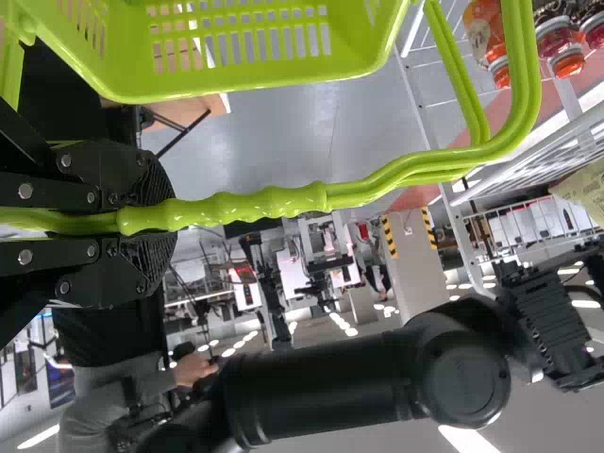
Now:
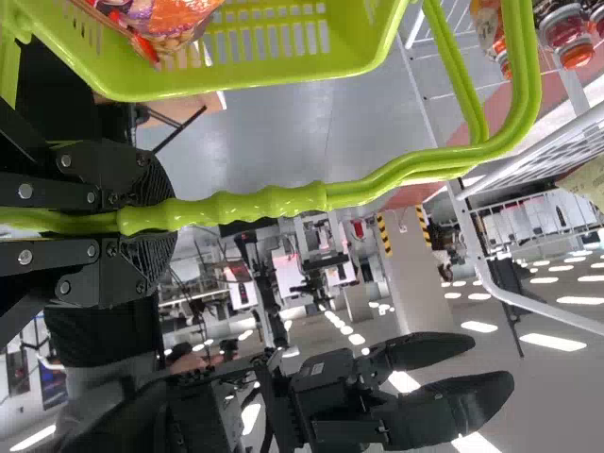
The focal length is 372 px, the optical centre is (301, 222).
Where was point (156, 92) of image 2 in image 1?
moved
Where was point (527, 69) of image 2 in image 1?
moved
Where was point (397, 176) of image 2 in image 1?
moved
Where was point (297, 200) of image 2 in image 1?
moved
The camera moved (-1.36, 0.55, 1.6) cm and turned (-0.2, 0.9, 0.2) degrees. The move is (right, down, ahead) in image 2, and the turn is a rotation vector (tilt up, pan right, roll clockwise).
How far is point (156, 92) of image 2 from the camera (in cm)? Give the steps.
Same point in image 1: it moved, so can't triangulate
Depth by eye: about 31.9 cm
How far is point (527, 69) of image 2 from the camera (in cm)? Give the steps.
Same point in image 1: it moved, so can't triangulate
Depth by eye: about 16.8 cm
